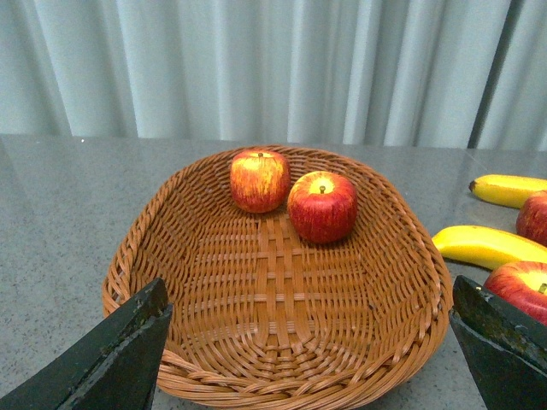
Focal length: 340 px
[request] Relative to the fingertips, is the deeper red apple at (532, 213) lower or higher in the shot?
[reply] higher
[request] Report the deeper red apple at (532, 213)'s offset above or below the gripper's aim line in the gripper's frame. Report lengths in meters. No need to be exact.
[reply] 0.11m down
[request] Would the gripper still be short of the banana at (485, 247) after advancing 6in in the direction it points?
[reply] yep
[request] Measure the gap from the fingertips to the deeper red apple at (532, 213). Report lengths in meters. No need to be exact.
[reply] about 0.36m
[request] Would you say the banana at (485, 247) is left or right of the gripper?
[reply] right
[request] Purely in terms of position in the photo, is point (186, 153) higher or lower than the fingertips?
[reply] higher
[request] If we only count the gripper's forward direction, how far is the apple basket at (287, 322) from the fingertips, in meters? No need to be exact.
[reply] about 0.11m
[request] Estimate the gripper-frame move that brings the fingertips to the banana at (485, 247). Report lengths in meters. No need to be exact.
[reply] 0.20m right / 0.13m down / 0.19m forward
